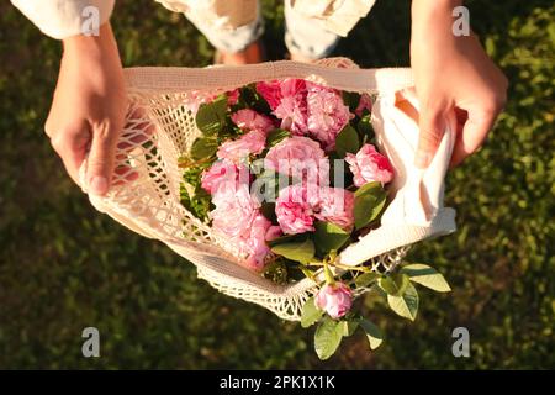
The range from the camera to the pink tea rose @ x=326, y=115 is 97.9 centimetres.
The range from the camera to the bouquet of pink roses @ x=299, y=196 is 94.2 centimetres.
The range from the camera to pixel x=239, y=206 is 94.6 centimetres.
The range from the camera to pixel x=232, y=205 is 94.7 centimetres.
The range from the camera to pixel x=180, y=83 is 93.4 centimetres.
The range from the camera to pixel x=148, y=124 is 95.7 centimetres.
